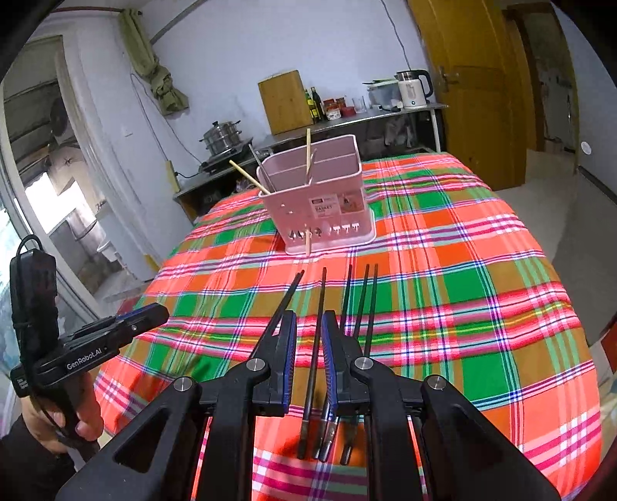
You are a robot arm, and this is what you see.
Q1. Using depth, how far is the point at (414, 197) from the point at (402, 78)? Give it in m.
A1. roughly 1.147 m

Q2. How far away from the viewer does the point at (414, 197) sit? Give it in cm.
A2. roughly 37.5 cm

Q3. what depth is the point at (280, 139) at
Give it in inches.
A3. roughly 51.7 in

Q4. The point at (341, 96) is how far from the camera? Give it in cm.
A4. roughly 140.2 cm

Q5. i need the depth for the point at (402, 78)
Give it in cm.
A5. roughly 96.9 cm

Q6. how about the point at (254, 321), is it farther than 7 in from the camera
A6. yes

